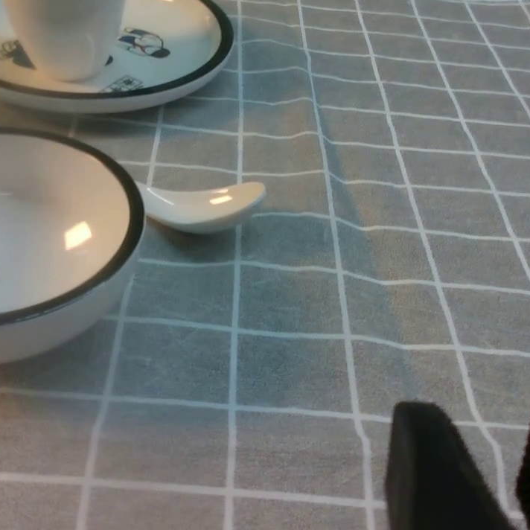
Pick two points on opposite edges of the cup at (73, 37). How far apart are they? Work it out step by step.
Physical span ≈ 5.7 cm
Edges: (17, 37), (116, 37)
Span in pixels = 116 - 17 = 99 px
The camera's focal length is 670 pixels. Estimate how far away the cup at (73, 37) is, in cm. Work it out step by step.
Distance from the camera = focal length · physical span / span in pixels = 670 · 5.7 / 99 = 38.6 cm
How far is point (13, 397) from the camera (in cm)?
25.3
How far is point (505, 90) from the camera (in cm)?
46.1
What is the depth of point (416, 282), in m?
0.32
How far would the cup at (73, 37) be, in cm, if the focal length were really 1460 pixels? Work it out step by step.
Distance from the camera = focal length · physical span / span in pixels = 1460 · 5.7 / 99 = 84.1 cm
